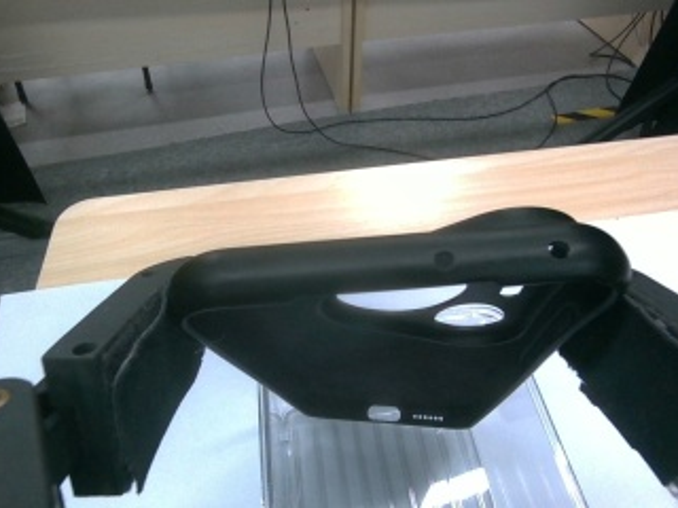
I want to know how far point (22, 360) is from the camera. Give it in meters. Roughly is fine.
~0.25 meters
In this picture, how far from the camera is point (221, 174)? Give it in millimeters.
~1431 millimeters
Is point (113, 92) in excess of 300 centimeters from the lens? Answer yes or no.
no
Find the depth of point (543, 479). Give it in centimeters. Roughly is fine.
~21 centimeters
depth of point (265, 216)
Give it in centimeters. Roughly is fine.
~35 centimeters
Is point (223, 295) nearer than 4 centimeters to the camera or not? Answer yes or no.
no
